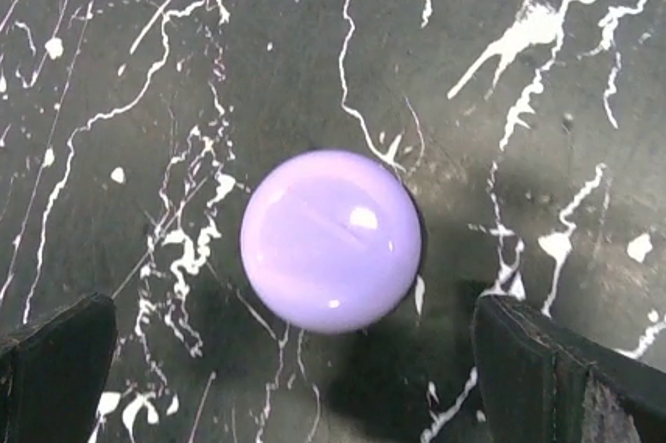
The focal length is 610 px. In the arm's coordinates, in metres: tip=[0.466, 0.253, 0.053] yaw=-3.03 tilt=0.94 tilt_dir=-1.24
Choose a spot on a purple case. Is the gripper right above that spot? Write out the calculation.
Purple case: at (332, 240)
Where the gripper would land: (308, 300)
Gap right in the picture: about 0.007 m
Gap up in the picture: about 0.016 m
Picture right, in the arm's axes = (cos(yaw), sin(yaw)) = (cos(-3.03), sin(-3.03)) = (-0.994, -0.111)
Picture up, in the arm's axes = (-sin(yaw), cos(yaw)) = (0.111, -0.994)
Move = gap right * picture right + gap up * picture up = 0.007 * (-0.994, -0.111) + 0.016 * (0.111, -0.994) = (-0.005, -0.017) m
New position = tip + move = (0.466, 0.253) + (-0.005, -0.017) = (0.461, 0.236) m
Distance to move = sqrt((-0.005)^2 + (-0.017)^2) = 0.018 m
Lined up (within 0.02 m)? 0.018 < 0.02, so yes
